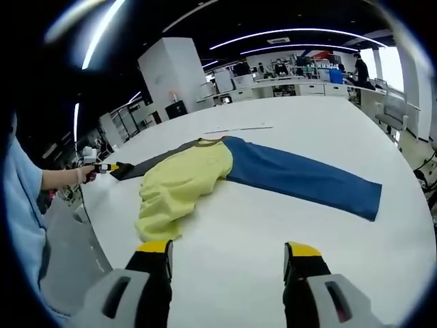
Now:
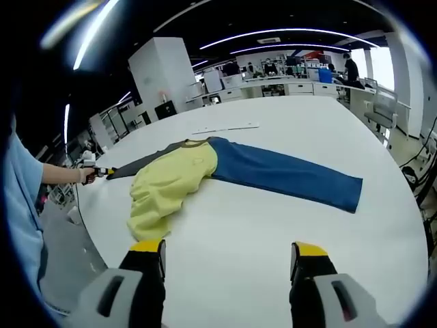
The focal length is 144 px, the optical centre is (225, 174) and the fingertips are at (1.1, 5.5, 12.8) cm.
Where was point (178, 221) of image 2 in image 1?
[189, 224]
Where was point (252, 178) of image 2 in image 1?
[270, 181]
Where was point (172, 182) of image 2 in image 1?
[184, 182]
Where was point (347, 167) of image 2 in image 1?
[364, 172]
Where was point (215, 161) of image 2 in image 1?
[230, 162]
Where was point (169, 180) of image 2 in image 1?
[181, 180]
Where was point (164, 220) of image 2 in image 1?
[175, 223]
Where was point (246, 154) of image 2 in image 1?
[263, 155]
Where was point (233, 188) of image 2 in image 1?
[249, 191]
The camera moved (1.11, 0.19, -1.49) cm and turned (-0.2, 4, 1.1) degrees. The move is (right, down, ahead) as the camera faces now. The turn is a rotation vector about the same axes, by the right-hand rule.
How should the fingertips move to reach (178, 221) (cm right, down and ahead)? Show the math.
Match in image 1: (189, 224)
Lens distortion: small
Corrected for the turn = (189, 224) rotated by (0.2, -4, -1.1) degrees = (179, 225)
Disparity in y = 225 - 221 = 4 px, too small to triangulate
Depth by eye ~ 24.3 cm
Right of the camera ~ -8.7 cm
Down from the camera ~ 8.7 cm
Offset = (right, down, depth) - fingertips = (-8.7, 8.7, 24.3) - (1.1, 5.5, 12.8) = (-9.8, 3.2, 11.5) cm
Would closing now pinch that exact spot? no
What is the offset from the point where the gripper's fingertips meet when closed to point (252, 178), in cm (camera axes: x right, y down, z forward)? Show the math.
Match in image 1: (270, 181)
Lens distortion: small
Corrected for the turn = (270, 181) rotated by (0.2, -4, -1.1) degrees = (259, 180)
Disparity in x = 259 - 252 = 7 px, too small to triangulate
Depth by eye ~ 27.8 cm
Right of the camera ~ 5.3 cm
Down from the camera ~ 0.9 cm
Offset = (right, down, depth) - fingertips = (5.3, 0.9, 27.8) - (1.1, 5.5, 12.8) = (4.2, -4.6, 15.0) cm
Would closing now pinch that exact spot? no
